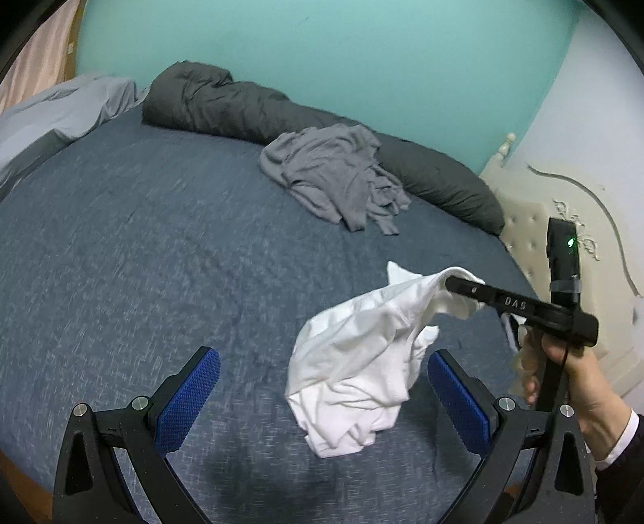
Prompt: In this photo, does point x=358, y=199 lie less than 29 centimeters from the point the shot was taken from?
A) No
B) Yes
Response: A

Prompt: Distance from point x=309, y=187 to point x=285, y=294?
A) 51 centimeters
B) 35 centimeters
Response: B

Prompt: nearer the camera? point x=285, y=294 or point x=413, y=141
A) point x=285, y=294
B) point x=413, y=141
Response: A

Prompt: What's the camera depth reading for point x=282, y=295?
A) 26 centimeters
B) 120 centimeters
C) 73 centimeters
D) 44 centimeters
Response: D

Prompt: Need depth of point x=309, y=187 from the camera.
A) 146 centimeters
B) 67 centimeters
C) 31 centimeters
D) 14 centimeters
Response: B

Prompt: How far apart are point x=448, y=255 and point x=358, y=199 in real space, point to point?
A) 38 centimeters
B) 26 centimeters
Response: A

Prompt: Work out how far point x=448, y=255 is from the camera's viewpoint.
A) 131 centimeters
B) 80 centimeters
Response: B

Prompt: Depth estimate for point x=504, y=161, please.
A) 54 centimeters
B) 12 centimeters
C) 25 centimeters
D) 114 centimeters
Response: D

